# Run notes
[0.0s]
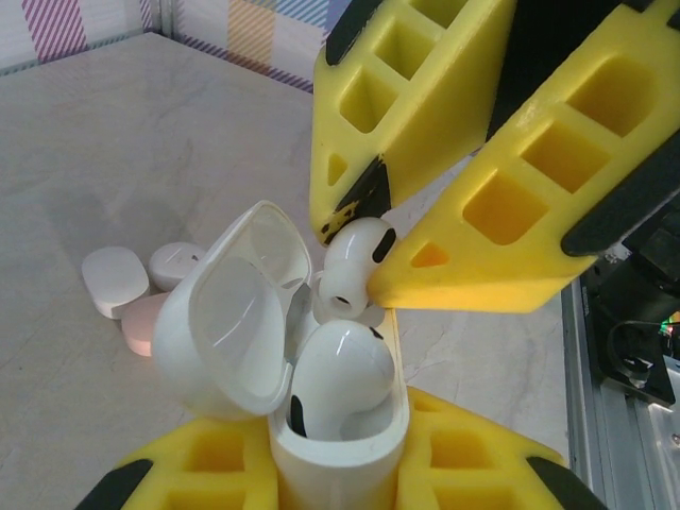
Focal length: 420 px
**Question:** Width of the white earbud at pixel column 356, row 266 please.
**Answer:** 0.4 inches

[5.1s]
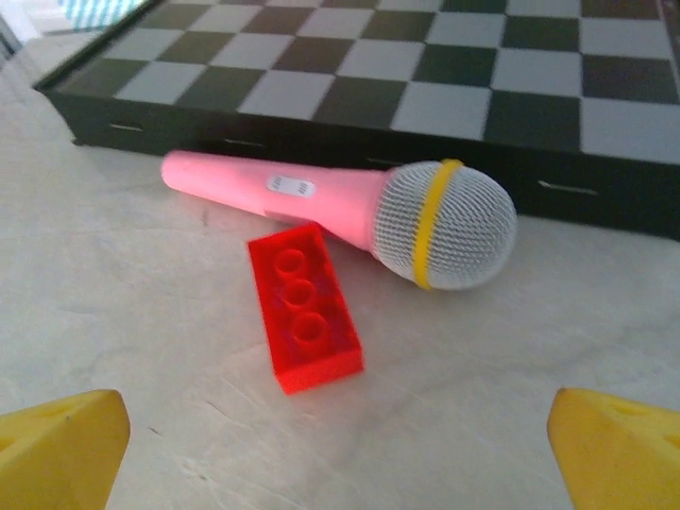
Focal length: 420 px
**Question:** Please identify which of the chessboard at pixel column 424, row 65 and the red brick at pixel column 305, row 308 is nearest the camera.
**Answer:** the red brick

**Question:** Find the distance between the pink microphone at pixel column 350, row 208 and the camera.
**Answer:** 6.7 inches

